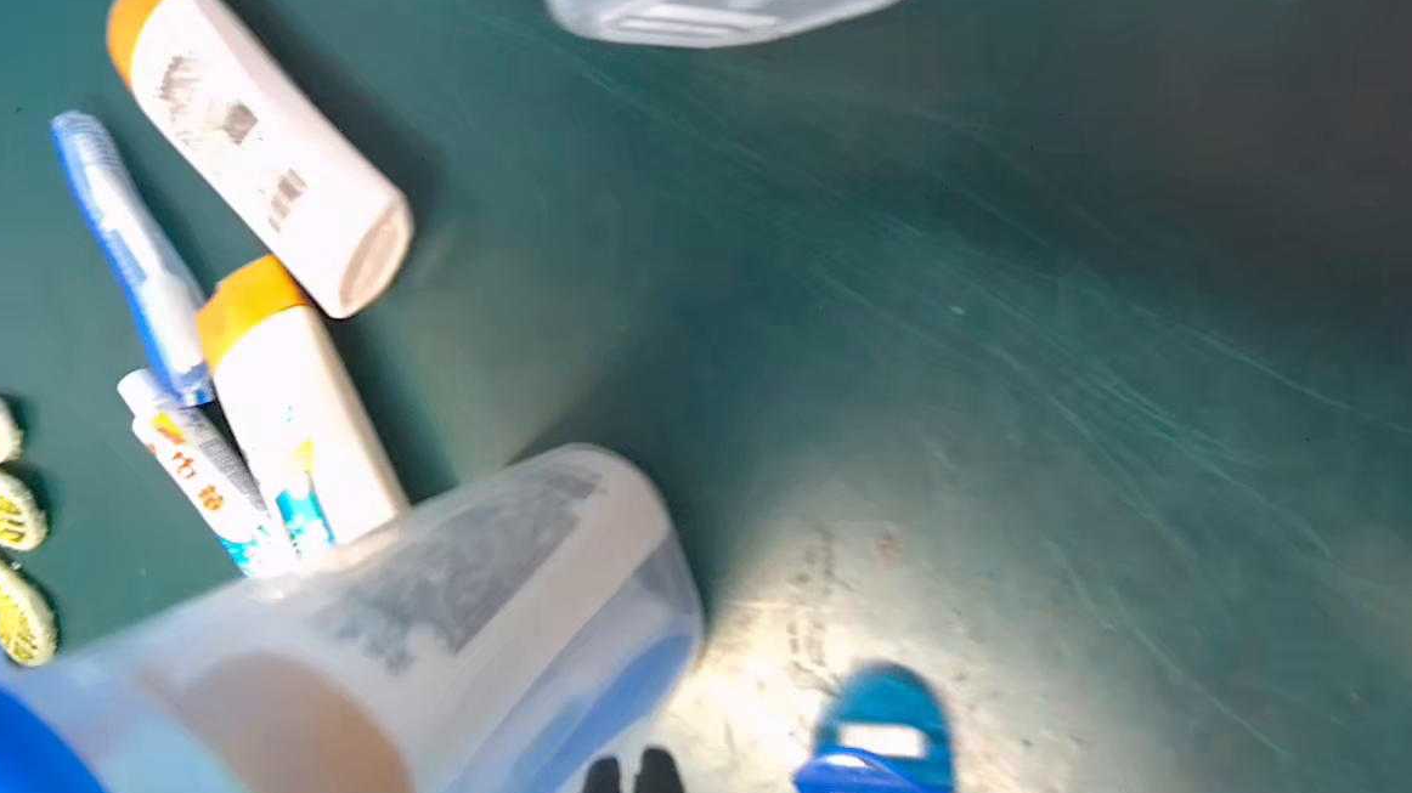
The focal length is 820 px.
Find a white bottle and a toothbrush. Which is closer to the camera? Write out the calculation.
White bottle: at (323, 208), depth: about 21.8 cm
Toothbrush: at (145, 259), depth: about 27.2 cm
Compare the depths: 21.8 < 27.2
Closer: white bottle
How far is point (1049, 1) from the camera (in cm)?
16.2
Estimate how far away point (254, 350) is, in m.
0.236
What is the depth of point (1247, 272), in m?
0.151
